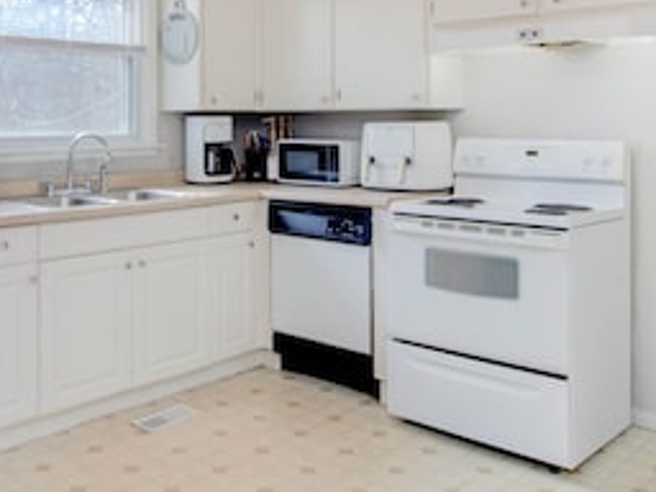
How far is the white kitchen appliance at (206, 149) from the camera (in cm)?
418.0
